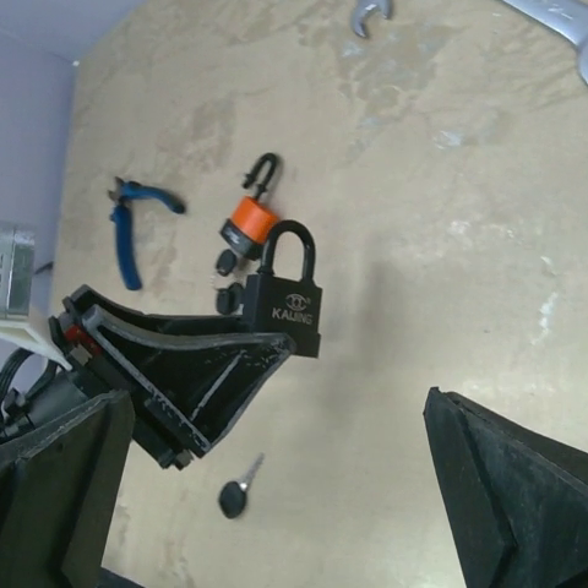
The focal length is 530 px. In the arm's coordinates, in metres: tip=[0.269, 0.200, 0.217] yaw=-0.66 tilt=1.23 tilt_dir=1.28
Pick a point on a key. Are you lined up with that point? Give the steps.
Key: at (235, 489)
Where the gripper would land if lowered straight down: (547, 416)
Offset right in the image ≈ -0.249 m
Offset up in the image ≈ -0.050 m
Image right, in the arm's axes = (cos(yaw), sin(yaw)) = (cos(-0.66), sin(-0.66)) = (0.790, -0.613)
Image up, in the arm's axes = (-sin(yaw), cos(yaw)) = (0.613, 0.790)
Move = offset right × image right + offset up × image up = -0.249 × (0.790, -0.613) + (-0.050) × (0.613, 0.790) = (-0.227, 0.113) m
Target = tip + move = (0.269, 0.200) + (-0.227, 0.113) = (0.042, 0.313) m
Length of the move = √((-0.227)² + 0.113²) = 0.254 m
Lined up (within 0.02 m)? 0.254 ≥ 0.02, so no
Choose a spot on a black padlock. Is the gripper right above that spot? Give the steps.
Black padlock: at (282, 300)
Where the gripper would land if lowered straight down: (547, 416)
Offset right in the image ≈ -0.123 m
Offset up in the image ≈ 0.074 m
Image right, in the arm's axes = (cos(yaw), sin(yaw)) = (cos(-0.66), sin(-0.66)) = (0.790, -0.613)
Image up, in the arm's axes = (-sin(yaw), cos(yaw)) = (0.613, 0.790)
Move = offset right × image right + offset up × image up = -0.123 × (0.790, -0.613) + 0.074 × (0.613, 0.790) = (-0.052, 0.134) m
Target = tip + move = (0.269, 0.200) + (-0.052, 0.134) = (0.217, 0.334) m
Length of the move = √((-0.052)² + 0.134²) = 0.144 m
Lined up (within 0.02 m)? 0.144 ≥ 0.02, so no
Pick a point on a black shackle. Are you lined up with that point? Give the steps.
Black shackle: at (271, 241)
Where the gripper would land if lowered straight down: (547, 416)
Offset right in the image ≈ -0.130 m
Offset up in the image ≈ 0.114 m
Image right, in the arm's axes = (cos(yaw), sin(yaw)) = (cos(-0.66), sin(-0.66)) = (0.790, -0.613)
Image up, in the arm's axes = (-sin(yaw), cos(yaw)) = (0.613, 0.790)
Move = offset right × image right + offset up × image up = -0.130 × (0.790, -0.613) + 0.114 × (0.613, 0.790) = (-0.033, 0.170) m
Target = tip + move = (0.269, 0.200) + (-0.033, 0.170) = (0.236, 0.370) m
Length of the move = √((-0.033)² + 0.170²) = 0.173 m
Lined up (within 0.02 m)? 0.173 ≥ 0.02, so no
